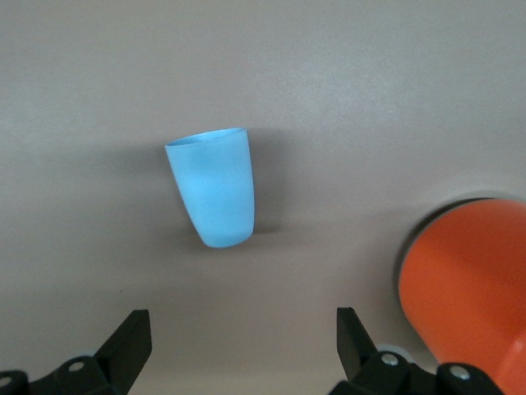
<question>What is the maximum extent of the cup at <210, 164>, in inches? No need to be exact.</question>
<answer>around 5 inches</answer>
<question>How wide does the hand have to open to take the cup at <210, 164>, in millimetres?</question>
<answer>around 68 millimetres</answer>
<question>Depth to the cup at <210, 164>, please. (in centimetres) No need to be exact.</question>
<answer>around 27 centimetres</answer>
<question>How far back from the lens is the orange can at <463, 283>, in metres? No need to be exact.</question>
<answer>around 0.25 metres</answer>
